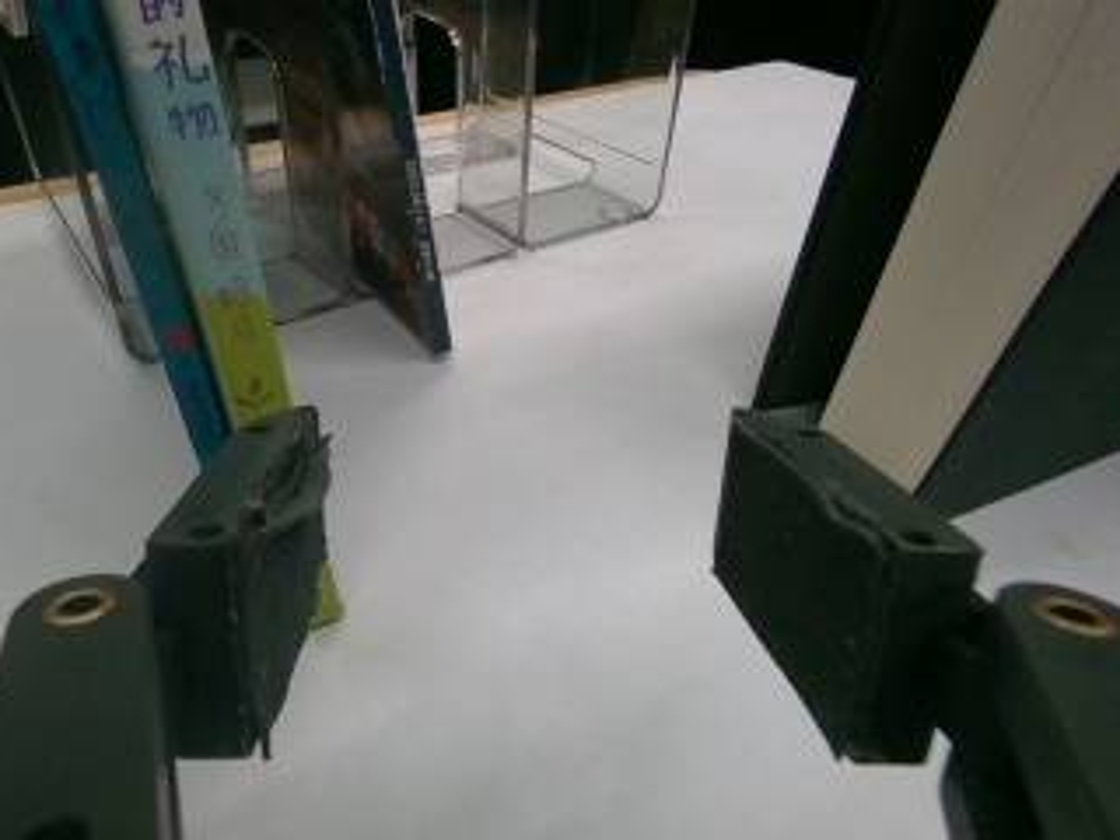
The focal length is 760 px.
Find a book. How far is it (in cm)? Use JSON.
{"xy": [1079, 61], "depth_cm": 13.4}
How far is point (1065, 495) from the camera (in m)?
0.206
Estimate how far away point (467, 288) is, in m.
0.294
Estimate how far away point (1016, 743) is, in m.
0.056
